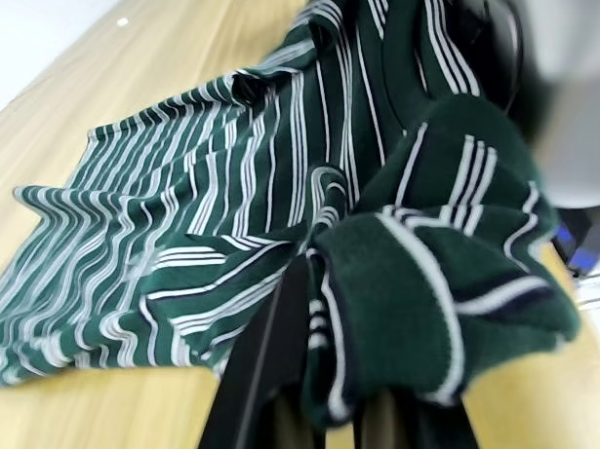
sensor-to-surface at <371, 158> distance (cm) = 16.7
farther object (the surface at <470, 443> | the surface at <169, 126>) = surface at <169, 126>
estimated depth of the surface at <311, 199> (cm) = 16.8
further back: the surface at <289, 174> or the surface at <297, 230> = surface at <289, 174>
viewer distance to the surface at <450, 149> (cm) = 10.7
